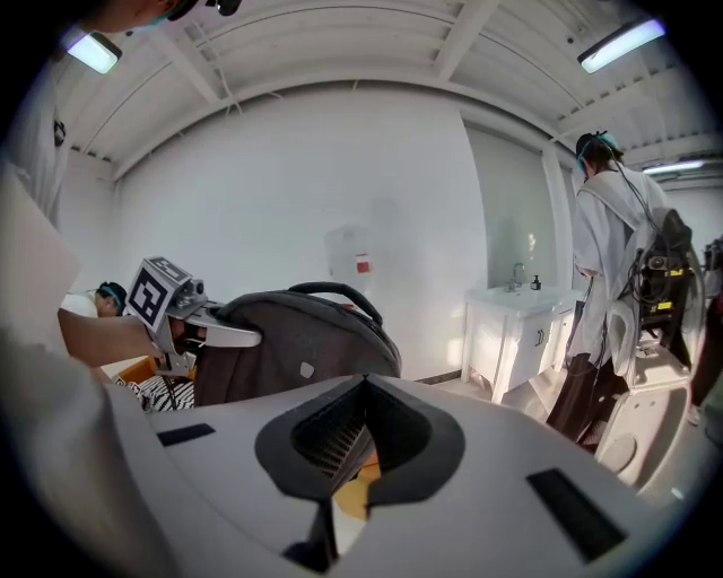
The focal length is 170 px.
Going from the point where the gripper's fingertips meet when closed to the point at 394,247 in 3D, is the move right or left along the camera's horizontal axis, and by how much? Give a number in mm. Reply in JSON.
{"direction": "right", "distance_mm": 214}

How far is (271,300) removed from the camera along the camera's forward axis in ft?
0.632

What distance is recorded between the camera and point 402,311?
123.6 cm

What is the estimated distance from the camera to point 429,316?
1.257 meters

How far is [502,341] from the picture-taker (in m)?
0.927

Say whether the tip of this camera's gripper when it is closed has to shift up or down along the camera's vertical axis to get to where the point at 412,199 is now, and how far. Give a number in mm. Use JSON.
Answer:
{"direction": "up", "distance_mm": 720}

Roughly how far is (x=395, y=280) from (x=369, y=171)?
2.716ft

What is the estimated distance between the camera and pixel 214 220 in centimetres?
106.3

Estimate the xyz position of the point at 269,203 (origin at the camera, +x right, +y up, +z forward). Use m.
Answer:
(-0.707, 0.639, 1.081)

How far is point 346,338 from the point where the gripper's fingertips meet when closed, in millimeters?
83

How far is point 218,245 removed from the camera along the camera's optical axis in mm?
1091

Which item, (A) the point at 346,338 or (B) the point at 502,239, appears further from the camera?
(B) the point at 502,239

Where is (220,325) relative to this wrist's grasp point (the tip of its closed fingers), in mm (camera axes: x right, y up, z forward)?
(-171, 9, 65)

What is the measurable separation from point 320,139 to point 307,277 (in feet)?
3.540

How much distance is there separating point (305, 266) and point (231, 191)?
91.9 cm

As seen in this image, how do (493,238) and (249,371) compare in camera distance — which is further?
(493,238)

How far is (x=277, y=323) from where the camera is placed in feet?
0.648

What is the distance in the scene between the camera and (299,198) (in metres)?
1.091

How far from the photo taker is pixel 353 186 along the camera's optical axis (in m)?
1.103

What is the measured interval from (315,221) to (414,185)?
767 mm

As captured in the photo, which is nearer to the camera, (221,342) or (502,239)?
(221,342)

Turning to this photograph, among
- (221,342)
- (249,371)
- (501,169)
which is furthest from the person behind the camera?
(501,169)

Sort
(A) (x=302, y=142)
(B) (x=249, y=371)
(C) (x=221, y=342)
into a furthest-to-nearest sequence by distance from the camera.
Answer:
(A) (x=302, y=142) > (B) (x=249, y=371) > (C) (x=221, y=342)

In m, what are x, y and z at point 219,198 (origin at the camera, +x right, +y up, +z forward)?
(-1.194, 0.758, 1.044)

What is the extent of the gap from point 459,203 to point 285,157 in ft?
4.584

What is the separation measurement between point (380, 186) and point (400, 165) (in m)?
0.249

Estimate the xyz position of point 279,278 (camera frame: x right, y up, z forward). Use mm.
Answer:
(-618, 87, 1151)
